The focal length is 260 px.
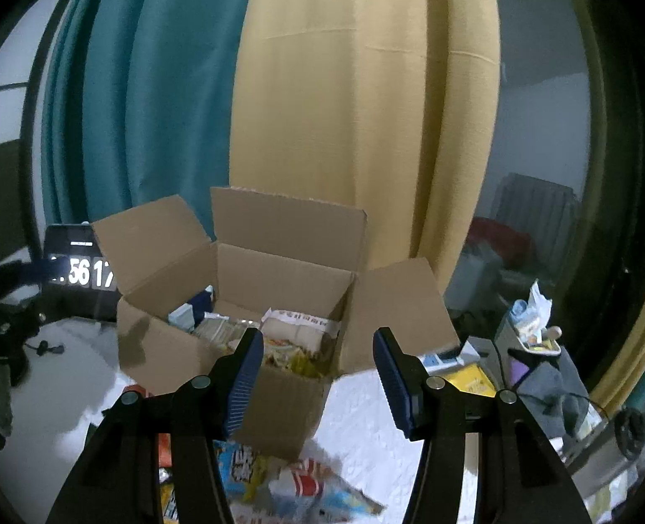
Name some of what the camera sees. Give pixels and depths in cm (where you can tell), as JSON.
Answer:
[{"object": "red-white-blue packet", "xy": [318, 493]}, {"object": "blue-yellow packet", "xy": [243, 472], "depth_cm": 18.6}, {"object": "blue-and-white carton", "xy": [197, 310], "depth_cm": 39.7}, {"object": "white tabletop", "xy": [364, 414], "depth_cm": 31.2}]

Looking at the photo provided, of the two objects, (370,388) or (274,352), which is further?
(370,388)

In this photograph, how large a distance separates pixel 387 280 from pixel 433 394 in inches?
11.39

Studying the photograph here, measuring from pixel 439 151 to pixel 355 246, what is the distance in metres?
0.190

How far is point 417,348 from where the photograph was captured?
0.211 meters

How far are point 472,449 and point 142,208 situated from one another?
24.05 inches

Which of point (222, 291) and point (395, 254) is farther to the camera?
point (222, 291)

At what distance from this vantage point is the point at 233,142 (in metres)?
0.359

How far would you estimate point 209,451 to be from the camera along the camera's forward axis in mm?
47

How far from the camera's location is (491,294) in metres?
0.605

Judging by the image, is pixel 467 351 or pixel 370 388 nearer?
pixel 370 388

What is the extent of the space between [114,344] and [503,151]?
2.980ft

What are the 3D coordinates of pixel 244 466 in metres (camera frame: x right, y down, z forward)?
(-0.079, 0.210, 0.195)

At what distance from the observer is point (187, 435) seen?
0.163 ft

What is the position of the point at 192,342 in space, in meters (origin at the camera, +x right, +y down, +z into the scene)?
(-0.128, 0.079, 0.222)

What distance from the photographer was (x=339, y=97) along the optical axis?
282 millimetres

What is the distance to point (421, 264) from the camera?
0.353 m

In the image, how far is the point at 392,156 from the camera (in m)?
0.337
